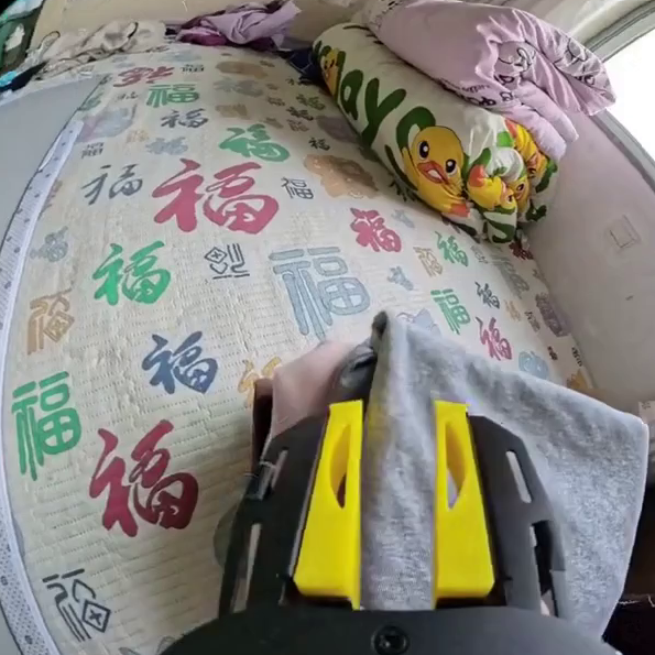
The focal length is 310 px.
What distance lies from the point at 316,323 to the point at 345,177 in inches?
17.56

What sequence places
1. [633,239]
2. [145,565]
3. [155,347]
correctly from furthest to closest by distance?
[633,239]
[155,347]
[145,565]

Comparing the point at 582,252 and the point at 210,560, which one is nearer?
the point at 210,560

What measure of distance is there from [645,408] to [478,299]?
625 mm

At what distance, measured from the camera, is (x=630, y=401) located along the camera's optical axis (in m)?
0.670

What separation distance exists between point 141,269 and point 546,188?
1.131 meters

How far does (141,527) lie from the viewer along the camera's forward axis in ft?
0.780

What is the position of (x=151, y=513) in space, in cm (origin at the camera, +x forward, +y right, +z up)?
(25.0, -18.7, -16.7)

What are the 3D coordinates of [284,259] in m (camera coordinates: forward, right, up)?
(0.493, -0.069, 0.107)

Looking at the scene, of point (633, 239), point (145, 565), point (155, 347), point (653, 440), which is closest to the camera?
point (145, 565)

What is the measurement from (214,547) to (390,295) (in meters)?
0.464

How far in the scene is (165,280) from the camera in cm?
39.6

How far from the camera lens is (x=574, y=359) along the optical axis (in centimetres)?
79.9

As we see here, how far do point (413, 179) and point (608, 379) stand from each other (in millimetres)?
901

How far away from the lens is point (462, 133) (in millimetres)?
585

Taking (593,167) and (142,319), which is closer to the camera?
(142,319)

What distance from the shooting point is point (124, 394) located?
0.995 ft

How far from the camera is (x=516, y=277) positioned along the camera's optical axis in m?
0.876

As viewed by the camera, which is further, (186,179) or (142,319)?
(186,179)

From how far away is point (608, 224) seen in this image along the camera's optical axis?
753 mm

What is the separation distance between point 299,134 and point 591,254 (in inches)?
39.21

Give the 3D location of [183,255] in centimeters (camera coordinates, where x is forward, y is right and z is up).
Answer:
(42.6, -20.6, 10.7)

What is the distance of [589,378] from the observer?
0.794 meters
